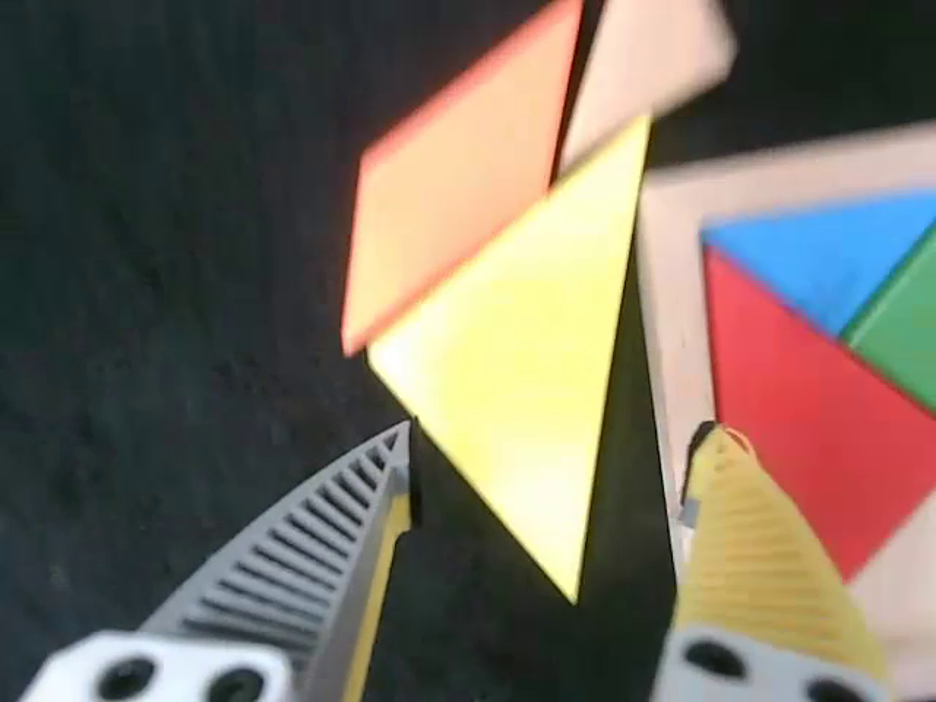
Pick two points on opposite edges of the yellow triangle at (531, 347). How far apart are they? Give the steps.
Actual size: about 4.4 cm
Endpoints: (391, 326), (610, 359)
Size in the image = sqrt((610 - 391)^2 + (359 - 326)^2) = 221 px
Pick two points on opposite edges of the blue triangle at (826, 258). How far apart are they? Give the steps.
Actual size: about 2.4 cm
Endpoints: (818, 208), (839, 332)
Size in the image = sqrt((839 - 818)^2 + (332 - 208)^2) = 126 px
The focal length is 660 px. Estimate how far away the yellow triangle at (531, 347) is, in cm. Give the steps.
Depth = focal length * actual size / size in the image = 660 * 4.4 / 221 = 13.1 cm
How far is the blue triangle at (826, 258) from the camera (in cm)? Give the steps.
Depth = focal length * actual size / size in the image = 660 * 2.4 / 126 = 12.6 cm
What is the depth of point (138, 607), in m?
0.15
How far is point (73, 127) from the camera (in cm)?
12.8
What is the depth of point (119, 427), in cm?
14.2
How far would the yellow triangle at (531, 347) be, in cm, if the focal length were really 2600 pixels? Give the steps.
Depth = focal length * actual size / size in the image = 2600 * 4.4 / 221 = 51.8 cm
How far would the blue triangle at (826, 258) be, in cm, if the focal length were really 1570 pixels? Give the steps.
Depth = focal length * actual size / size in the image = 1570 * 2.4 / 126 = 29.9 cm
